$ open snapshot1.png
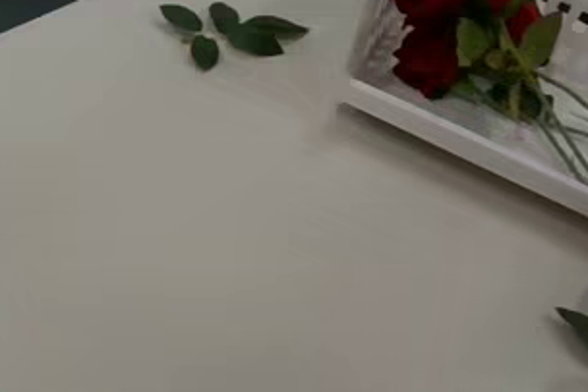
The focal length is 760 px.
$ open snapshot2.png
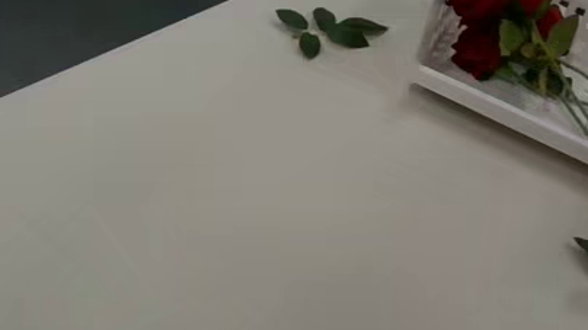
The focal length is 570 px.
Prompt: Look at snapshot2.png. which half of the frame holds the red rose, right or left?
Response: right

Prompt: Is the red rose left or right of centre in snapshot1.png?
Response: right

